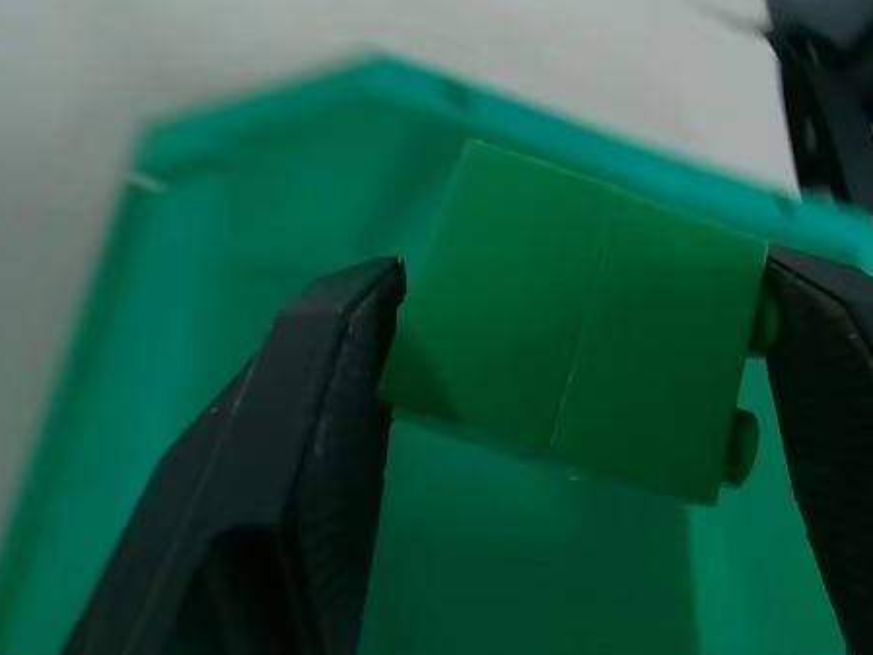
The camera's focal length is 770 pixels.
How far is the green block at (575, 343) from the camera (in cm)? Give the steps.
True size: about 3.3 cm
Opposite edges: (540, 458), (624, 189)
Size in the image = sqrt((624 - 540)^2 + (458 - 189)^2) = 282 px
Distance = focal length * true size / size in the image = 770 * 3.3 / 282 = 9.0 cm
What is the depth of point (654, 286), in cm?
9.2
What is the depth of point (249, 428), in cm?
6.3
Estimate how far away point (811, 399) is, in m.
0.083
